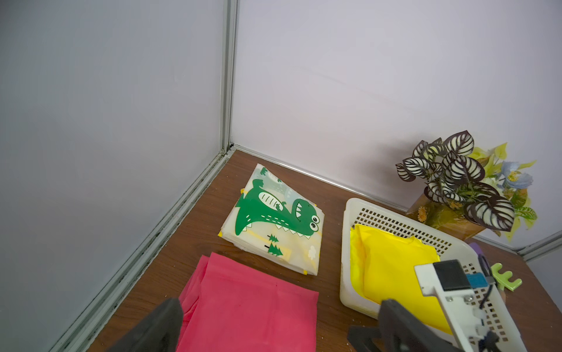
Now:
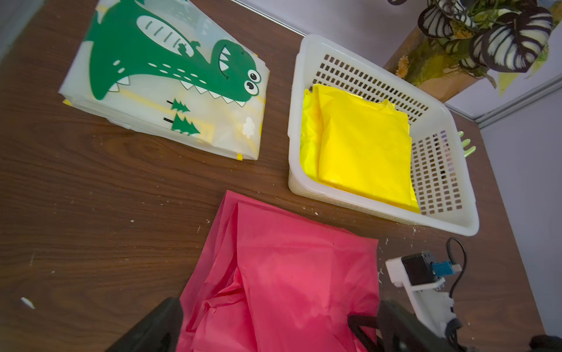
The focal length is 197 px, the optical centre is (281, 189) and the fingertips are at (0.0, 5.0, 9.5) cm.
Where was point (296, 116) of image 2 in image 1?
[346, 247]
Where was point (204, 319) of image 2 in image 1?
out of view
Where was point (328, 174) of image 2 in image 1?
[371, 291]
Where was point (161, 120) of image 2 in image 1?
[263, 246]
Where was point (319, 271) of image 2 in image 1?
out of view
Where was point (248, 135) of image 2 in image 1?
[311, 258]
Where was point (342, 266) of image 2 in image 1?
out of view
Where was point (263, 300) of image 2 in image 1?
out of view
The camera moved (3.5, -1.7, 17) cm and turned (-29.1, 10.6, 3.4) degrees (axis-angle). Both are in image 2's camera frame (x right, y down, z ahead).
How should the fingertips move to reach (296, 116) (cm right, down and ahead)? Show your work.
Match in image 1: (346, 247)
Lens distortion: small, but non-square pixels can throw off triangulation
Depth by eye ≈ 26.0 cm
Right of the camera ≈ 1.9 cm
Down from the camera ≈ -9.0 cm
Offset = (right, down, depth) - fingertips = (1.9, -9.0, 26.0) - (0.0, 5.0, 9.5) = (1.9, -14.0, 16.5) cm
Between the fingers? no
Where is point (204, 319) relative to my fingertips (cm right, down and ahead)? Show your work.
Match in image 1: out of view, so can't triangulate
Depth by eye ≈ 22.3 cm
Right of the camera ≈ -8.7 cm
Down from the camera ≈ 13.6 cm
Offset = (right, down, depth) - fingertips = (-8.7, 13.6, 22.3) - (0.0, 5.0, 9.5) = (-8.7, 8.6, 12.8) cm
Between the fingers? no
